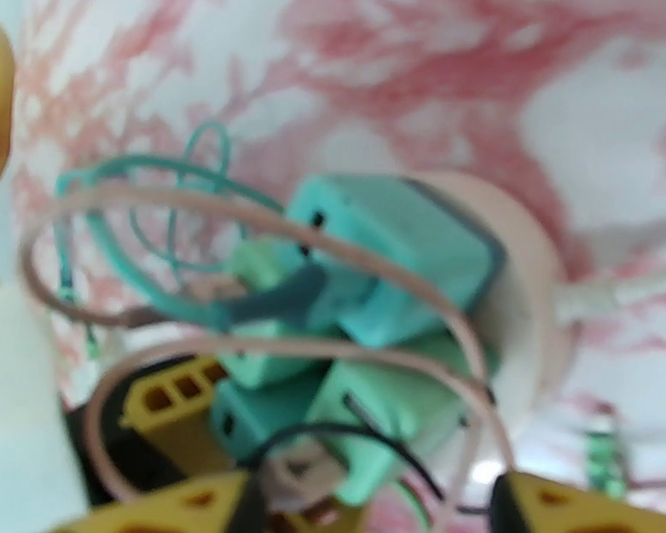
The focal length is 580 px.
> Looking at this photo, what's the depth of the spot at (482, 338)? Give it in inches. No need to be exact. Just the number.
6
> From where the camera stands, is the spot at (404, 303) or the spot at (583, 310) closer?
spot at (404, 303)
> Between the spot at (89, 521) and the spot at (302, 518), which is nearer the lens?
spot at (89, 521)
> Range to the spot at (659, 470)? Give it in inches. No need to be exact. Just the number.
6
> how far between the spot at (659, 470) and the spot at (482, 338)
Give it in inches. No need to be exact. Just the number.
3
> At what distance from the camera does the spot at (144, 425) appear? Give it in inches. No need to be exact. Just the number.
6
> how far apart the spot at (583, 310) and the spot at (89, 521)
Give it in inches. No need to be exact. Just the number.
6
